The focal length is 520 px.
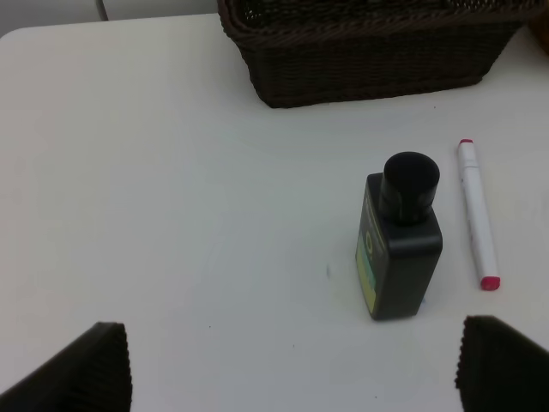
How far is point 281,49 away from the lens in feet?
1.562

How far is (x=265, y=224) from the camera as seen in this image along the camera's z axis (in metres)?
0.468

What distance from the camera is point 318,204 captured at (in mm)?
478

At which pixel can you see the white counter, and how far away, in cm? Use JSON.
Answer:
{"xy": [171, 172], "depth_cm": 51.1}

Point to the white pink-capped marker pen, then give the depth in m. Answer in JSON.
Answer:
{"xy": [476, 215], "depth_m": 0.449}

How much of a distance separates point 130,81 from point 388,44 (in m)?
0.287

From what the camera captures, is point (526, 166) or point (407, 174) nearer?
point (407, 174)

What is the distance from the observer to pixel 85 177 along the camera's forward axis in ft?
1.680

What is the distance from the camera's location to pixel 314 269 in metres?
0.439

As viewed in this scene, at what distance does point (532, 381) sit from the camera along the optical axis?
0.088m

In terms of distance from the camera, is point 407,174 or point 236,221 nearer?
point 407,174

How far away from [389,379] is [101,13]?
57.4cm

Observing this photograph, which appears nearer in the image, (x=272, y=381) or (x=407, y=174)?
(x=407, y=174)

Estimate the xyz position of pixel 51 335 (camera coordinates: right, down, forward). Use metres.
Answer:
(-0.175, 0.103, 0.417)

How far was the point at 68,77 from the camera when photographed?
601 millimetres

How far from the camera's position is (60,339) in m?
0.414

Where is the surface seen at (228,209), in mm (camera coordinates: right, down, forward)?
(-41, 3, 481)

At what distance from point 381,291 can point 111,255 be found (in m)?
0.236

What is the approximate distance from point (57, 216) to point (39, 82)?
0.199 m
